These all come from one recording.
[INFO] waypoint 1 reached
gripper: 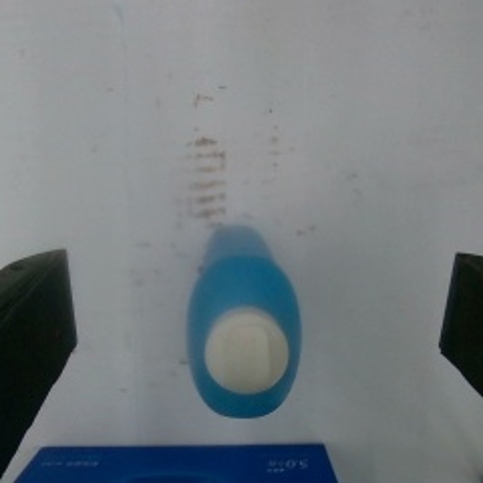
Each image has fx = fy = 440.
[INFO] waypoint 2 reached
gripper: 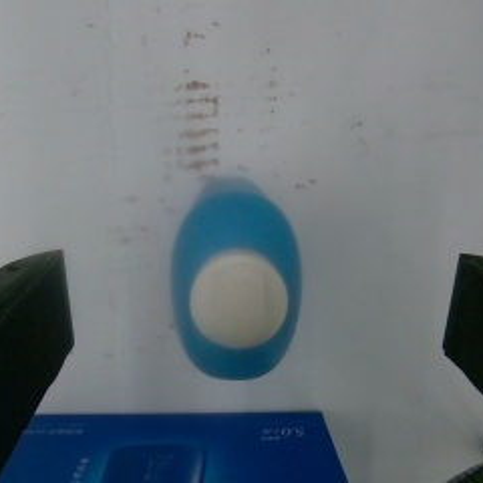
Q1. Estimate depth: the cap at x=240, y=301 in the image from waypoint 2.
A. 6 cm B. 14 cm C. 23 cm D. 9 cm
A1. B

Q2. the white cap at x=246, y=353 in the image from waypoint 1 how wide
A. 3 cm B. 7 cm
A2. A

